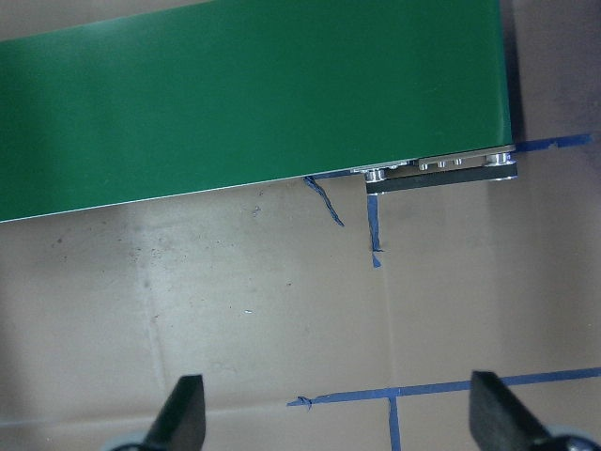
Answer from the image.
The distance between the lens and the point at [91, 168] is 378 millimetres.
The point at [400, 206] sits 437 millimetres from the camera.
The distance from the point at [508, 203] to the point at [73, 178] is 406 millimetres.
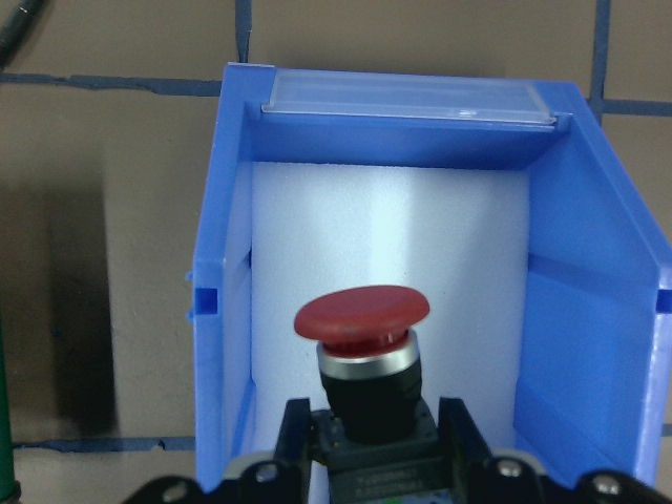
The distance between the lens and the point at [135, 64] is 302 millimetres.
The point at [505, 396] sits 322 millimetres from the camera.
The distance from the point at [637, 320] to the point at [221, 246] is 185 millimetres.
